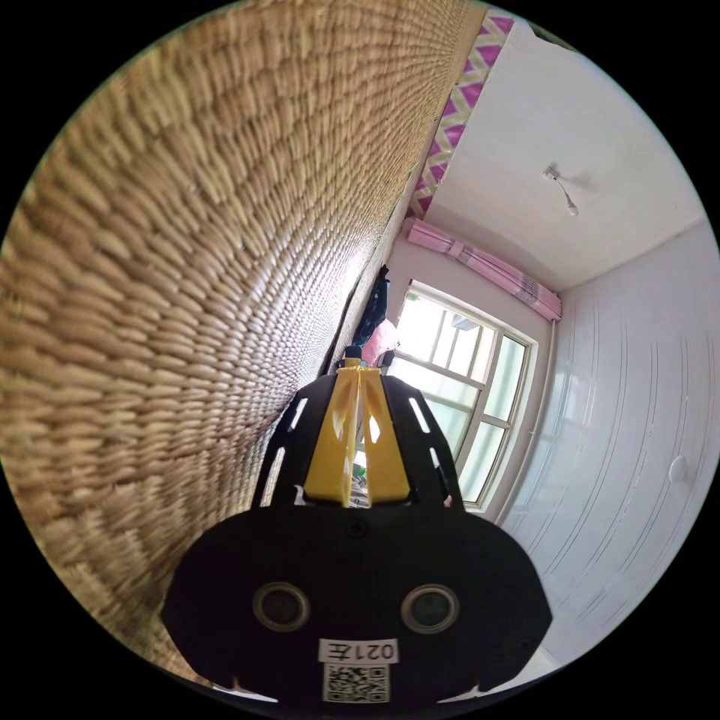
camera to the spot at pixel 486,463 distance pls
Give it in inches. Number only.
85

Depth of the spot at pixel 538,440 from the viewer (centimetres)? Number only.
191

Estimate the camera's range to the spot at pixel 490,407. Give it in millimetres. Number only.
2180

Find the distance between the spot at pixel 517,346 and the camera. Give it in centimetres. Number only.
223

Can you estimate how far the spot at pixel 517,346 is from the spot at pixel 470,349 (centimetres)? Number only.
73

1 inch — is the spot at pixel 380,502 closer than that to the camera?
No.

